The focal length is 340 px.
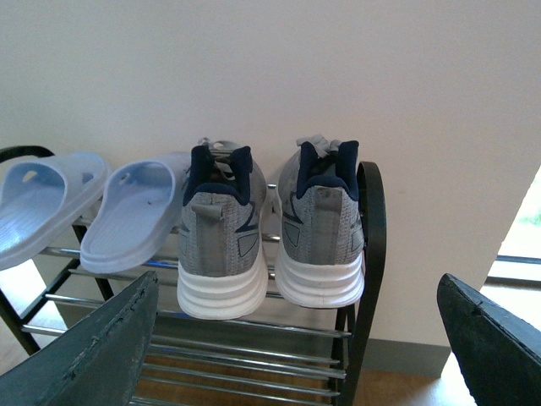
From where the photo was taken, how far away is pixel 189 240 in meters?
0.280

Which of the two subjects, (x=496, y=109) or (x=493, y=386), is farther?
(x=496, y=109)

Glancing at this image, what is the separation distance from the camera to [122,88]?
481mm

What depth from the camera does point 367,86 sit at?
43.7 cm

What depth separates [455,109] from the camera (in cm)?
43.8

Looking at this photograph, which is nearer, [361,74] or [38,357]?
[38,357]

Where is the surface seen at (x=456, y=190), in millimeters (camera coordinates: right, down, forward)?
(273, -24, 491)

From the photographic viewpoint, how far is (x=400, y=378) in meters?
0.750

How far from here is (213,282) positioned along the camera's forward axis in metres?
0.280

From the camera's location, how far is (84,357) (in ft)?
0.213

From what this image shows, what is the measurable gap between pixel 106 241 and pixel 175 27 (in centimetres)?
28.6

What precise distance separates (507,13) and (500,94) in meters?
0.091

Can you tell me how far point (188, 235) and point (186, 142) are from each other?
0.868 ft

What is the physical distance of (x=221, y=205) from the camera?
268 millimetres

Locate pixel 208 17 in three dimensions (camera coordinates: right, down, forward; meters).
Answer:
(-0.078, -0.238, 0.419)

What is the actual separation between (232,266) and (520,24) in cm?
42.3

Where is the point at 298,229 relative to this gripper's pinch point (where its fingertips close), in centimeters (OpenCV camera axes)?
(1.5, -0.4, 17.8)

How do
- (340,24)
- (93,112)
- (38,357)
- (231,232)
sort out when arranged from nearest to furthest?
(38,357)
(231,232)
(340,24)
(93,112)

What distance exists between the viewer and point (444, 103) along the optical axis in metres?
0.436

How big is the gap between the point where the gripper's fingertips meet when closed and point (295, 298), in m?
0.194

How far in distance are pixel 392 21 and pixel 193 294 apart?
37.9 cm

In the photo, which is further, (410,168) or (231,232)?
(410,168)

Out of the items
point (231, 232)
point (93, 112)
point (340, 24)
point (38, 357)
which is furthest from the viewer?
point (93, 112)

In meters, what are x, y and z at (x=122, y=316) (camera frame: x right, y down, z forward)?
(-0.034, 0.025, 0.077)

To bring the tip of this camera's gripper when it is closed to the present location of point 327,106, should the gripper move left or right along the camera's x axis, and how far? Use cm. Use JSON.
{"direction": "right", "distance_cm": 6.9}

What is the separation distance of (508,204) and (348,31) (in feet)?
1.122

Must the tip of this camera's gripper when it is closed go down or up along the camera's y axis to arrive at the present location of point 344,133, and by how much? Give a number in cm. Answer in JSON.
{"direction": "up", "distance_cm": 12.6}
